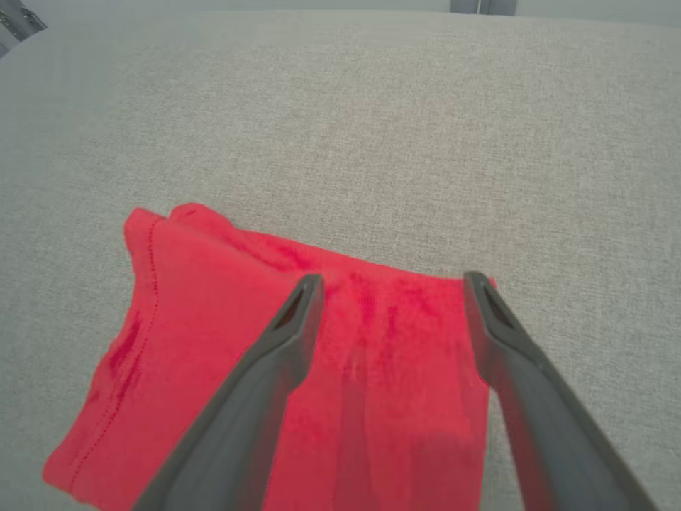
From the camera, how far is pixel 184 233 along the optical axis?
0.696ft

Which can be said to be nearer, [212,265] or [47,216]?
[212,265]

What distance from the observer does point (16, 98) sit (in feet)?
1.31

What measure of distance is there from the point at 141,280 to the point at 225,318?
6.2cm

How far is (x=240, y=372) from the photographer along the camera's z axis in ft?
0.25

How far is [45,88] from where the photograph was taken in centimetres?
39.1

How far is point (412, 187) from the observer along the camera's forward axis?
0.779ft

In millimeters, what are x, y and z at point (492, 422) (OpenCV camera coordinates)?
(81, 89, 178)

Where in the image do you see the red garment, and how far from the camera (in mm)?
(223, 355), 205 mm

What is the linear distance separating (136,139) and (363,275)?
0.794ft

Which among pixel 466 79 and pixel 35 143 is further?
pixel 35 143

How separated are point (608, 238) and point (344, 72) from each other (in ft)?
0.80

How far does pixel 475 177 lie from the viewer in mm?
231

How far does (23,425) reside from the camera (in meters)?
0.25

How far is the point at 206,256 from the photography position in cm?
21.1

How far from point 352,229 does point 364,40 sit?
0.668ft

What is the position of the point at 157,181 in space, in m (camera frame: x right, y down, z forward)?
(-0.144, -0.059, 0.290)

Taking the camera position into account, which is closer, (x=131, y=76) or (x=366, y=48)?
(x=366, y=48)
